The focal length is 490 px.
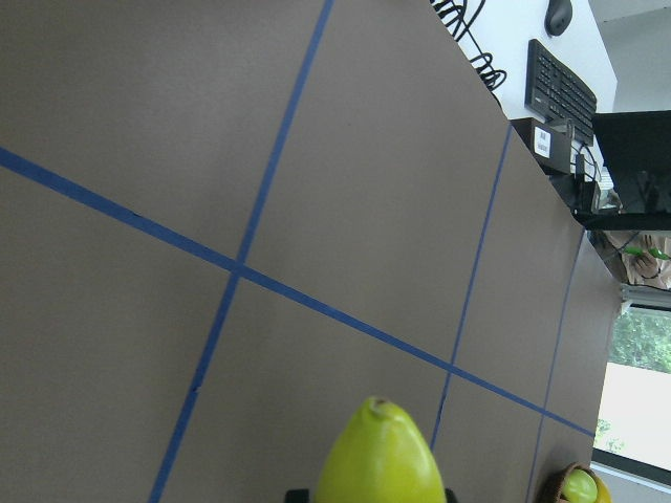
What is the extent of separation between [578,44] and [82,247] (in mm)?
1365

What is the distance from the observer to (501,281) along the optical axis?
2.584ft

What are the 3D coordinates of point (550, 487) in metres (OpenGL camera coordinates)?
(0.438, -0.477, -0.987)

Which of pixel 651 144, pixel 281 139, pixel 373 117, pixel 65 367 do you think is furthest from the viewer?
pixel 651 144

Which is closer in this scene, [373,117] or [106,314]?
[106,314]

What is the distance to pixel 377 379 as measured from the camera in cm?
56.6

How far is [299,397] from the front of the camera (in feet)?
1.56

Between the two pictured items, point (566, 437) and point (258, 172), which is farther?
point (566, 437)

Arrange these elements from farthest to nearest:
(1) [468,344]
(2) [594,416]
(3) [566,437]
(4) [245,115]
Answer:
1. (2) [594,416]
2. (3) [566,437]
3. (1) [468,344]
4. (4) [245,115]

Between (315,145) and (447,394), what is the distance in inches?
16.13

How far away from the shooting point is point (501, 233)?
0.78 metres

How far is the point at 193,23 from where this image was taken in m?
0.37

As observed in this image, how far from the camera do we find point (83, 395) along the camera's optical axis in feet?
1.08

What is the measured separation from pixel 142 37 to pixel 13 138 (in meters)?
0.11

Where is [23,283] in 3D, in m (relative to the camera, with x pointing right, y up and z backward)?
(-0.192, -0.018, -0.299)

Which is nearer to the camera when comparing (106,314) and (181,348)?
(106,314)

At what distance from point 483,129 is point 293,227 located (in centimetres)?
39.5

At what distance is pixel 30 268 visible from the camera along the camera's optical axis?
0.990 ft

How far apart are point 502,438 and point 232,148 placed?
69.3 centimetres

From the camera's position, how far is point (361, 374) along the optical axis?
1.780 feet

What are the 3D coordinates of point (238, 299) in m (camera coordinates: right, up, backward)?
(-0.083, -0.039, -0.416)

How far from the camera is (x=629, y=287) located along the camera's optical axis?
129.8 centimetres

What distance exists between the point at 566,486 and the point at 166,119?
101.6cm
